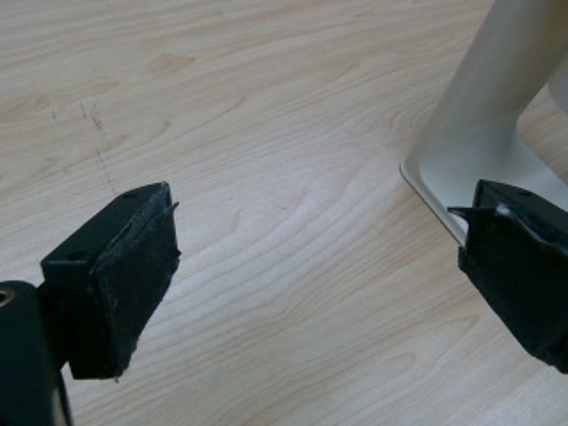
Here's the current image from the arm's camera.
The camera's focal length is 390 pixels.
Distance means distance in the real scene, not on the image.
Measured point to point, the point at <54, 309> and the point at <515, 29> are 222 mm apart.
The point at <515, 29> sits 185 mm from the camera.
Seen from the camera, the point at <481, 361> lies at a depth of 218 mm.
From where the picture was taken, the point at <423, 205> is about 271 mm away.
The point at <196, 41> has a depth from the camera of 344 mm.
